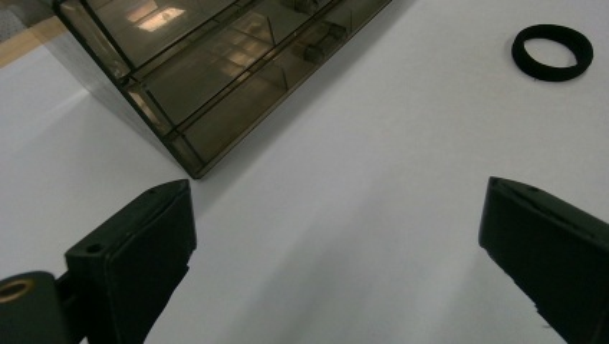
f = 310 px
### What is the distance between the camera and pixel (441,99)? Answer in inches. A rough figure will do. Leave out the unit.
7

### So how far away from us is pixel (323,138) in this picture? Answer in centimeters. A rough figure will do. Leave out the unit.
19

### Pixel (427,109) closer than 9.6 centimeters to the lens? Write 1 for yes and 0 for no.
0

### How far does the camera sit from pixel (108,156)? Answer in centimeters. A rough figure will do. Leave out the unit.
20

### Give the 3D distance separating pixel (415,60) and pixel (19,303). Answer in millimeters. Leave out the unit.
223

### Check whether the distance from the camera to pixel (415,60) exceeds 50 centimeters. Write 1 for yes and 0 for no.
0

